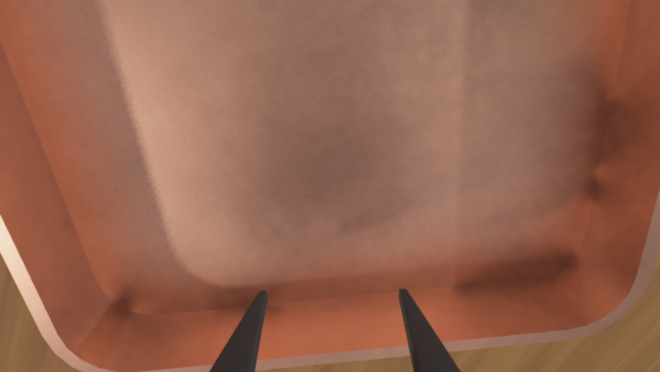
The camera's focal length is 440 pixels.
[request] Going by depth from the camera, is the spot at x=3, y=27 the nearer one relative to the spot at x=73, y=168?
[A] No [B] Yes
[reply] [B] Yes
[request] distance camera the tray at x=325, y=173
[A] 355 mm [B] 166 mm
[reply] [B] 166 mm
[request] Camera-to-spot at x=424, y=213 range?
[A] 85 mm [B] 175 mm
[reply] [B] 175 mm
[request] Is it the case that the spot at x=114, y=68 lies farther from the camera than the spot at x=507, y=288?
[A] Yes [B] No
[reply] [B] No
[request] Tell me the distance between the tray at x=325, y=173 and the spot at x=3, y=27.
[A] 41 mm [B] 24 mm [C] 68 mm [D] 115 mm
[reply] [D] 115 mm
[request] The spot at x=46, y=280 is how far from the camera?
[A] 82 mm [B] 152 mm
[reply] [B] 152 mm
